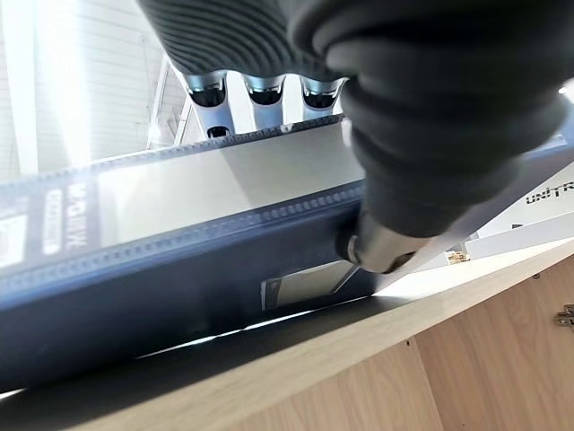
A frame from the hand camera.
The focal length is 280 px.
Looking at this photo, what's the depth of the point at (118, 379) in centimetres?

10.8

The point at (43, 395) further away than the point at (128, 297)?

yes

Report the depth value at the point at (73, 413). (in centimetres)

7.7

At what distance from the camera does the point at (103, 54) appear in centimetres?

161.4

